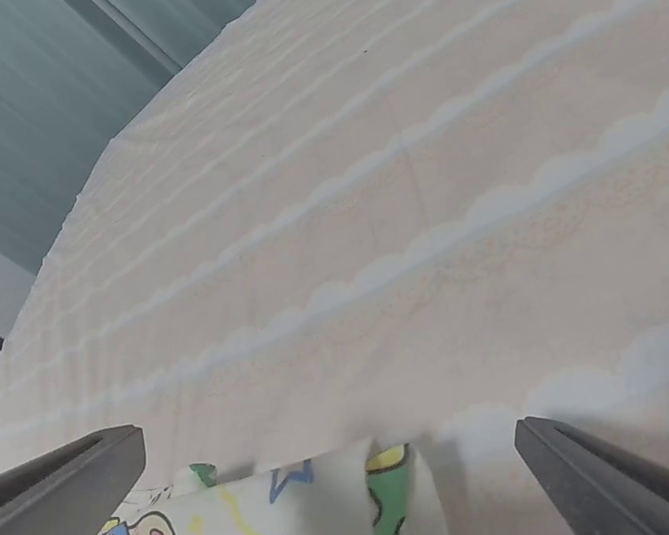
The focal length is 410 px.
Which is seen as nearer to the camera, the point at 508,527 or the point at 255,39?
the point at 508,527

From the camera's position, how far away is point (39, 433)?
338mm

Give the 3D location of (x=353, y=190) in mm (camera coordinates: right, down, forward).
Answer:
(11, -42, 222)

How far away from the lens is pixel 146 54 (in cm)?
125.6

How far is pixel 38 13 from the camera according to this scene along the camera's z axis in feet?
3.515

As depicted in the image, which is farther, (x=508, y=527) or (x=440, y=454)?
(x=440, y=454)

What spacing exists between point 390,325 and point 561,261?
6.8cm

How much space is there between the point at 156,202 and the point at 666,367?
0.481 meters

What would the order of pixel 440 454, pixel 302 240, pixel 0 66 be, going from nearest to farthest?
pixel 440 454 < pixel 302 240 < pixel 0 66

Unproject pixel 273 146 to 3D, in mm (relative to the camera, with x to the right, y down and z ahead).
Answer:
(-50, -99, 324)

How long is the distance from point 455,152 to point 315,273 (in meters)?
0.090

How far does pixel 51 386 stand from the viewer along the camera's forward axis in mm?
377

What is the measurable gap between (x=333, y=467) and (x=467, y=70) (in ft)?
0.689

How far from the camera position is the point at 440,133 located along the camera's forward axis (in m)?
0.200

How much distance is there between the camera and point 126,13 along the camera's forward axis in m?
1.137

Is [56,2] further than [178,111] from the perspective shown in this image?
Yes

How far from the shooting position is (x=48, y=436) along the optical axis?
31.8 cm

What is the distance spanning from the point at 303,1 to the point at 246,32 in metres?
0.202

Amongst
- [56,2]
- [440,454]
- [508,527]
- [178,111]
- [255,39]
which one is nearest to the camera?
[508,527]

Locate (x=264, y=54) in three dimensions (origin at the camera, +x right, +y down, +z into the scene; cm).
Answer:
(-9.8, -29.9, 52.5)

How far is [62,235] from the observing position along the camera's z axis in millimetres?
859

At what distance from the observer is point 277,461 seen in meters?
0.159

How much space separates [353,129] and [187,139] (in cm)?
35.6
